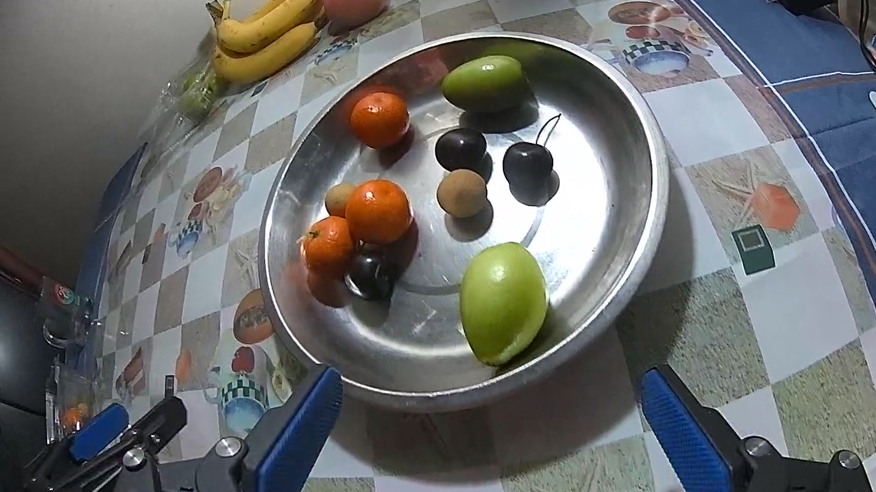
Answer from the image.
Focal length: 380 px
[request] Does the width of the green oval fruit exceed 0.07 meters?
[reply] nope
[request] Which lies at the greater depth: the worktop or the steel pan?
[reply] the steel pan
